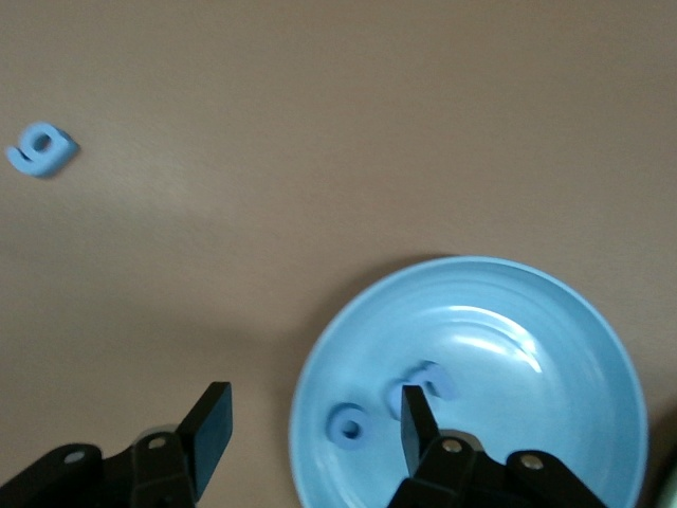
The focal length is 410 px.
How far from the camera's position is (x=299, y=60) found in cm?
25.1

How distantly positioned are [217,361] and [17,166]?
0.163 meters

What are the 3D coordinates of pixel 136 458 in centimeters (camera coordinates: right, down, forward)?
(-5.3, 5.2, 10.5)

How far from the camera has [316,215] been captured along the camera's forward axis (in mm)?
248

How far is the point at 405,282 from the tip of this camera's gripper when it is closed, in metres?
0.091

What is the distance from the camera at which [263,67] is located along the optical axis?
25.0 cm

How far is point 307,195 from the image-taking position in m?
0.249

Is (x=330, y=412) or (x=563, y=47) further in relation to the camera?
(x=563, y=47)

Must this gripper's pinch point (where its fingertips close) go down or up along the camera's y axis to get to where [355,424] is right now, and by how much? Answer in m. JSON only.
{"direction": "down", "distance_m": 0.035}

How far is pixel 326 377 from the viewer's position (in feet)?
0.755

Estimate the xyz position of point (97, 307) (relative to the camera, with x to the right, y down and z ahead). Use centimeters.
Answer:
(-14.6, 2.9, 24.3)

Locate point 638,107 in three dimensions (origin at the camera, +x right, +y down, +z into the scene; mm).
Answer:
(187, -95, 256)

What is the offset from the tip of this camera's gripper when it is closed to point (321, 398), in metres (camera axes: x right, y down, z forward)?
(-0.001, 0.017, 0.066)

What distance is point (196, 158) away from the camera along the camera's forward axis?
247 mm

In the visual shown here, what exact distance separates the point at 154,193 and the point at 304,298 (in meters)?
0.110

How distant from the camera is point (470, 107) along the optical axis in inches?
9.95

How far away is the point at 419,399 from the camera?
0.469 ft

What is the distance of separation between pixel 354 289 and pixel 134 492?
0.173 meters

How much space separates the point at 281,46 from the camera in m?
0.251

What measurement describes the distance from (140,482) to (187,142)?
20.4 cm

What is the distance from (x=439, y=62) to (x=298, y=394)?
214mm

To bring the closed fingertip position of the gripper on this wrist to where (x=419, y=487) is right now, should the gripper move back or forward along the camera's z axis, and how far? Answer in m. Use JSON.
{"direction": "back", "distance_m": 0.076}

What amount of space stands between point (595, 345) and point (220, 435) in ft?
0.677

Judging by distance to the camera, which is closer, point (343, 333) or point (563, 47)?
point (343, 333)

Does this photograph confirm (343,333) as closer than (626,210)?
Yes
